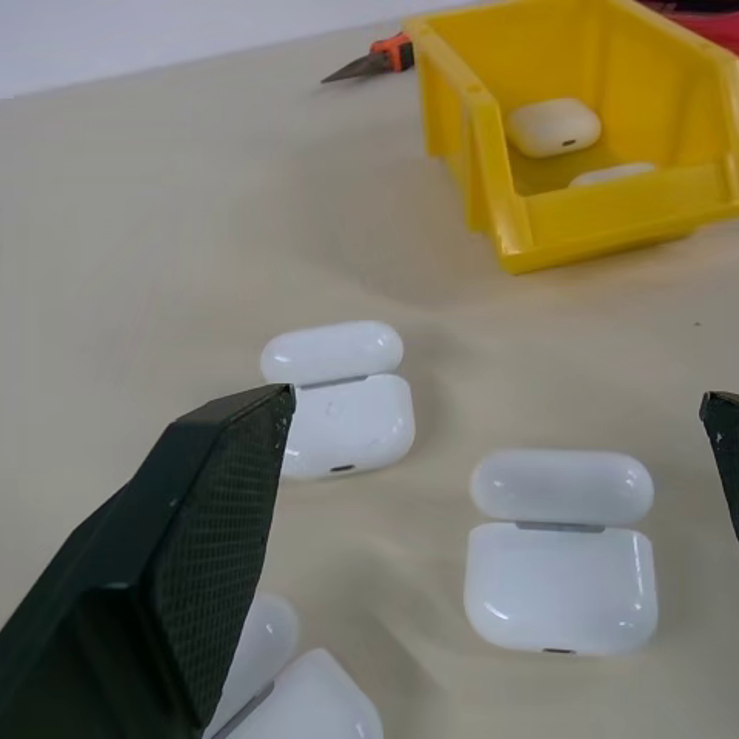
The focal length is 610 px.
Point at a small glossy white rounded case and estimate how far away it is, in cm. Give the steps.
Location: (558, 581)
Edge pixels: (561, 451), (561, 652)
Size in the image = 652 − 451 = 201 px
Real size ≈ 5.3 cm
Depth = focal length × real size / size in the image = 610 × 5.3 / 201 = 16.1 cm
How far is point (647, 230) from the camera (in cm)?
24.7
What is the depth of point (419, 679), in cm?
15.4
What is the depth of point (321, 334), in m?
0.21
